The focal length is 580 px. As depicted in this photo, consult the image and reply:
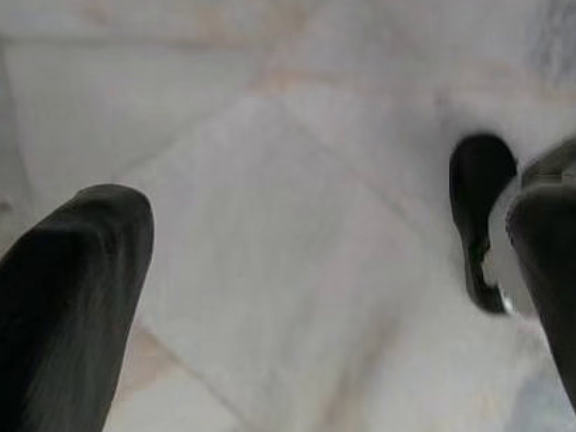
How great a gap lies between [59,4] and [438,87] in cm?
43.6

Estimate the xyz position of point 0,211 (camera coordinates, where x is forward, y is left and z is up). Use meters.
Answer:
(0.710, 0.354, 0.006)

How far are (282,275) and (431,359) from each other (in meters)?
0.19

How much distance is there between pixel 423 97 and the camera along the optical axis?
0.60 metres

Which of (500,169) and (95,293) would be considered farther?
(500,169)

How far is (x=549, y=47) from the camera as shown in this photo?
56.9 centimetres

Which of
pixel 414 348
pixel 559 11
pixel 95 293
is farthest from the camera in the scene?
pixel 414 348

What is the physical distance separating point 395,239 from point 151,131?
29.9 cm

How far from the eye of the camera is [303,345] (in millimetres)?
666

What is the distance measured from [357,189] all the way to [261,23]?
0.21m

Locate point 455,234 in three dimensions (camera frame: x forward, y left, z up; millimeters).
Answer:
(616, -180, -19)

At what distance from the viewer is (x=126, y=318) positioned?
0.303 ft

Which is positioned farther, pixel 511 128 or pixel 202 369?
pixel 202 369

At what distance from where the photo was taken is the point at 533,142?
0.59 m

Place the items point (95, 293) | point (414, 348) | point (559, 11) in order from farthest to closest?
point (414, 348), point (559, 11), point (95, 293)

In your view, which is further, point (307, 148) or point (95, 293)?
point (307, 148)

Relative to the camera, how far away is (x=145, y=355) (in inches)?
27.62

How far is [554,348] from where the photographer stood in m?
0.09

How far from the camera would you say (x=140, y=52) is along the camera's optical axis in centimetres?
63.4

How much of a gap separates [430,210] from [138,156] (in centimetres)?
33.3

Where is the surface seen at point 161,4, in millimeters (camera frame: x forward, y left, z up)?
(620, 140, 234)

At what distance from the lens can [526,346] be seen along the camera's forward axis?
62.2cm

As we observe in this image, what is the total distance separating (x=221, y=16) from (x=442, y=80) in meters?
0.25
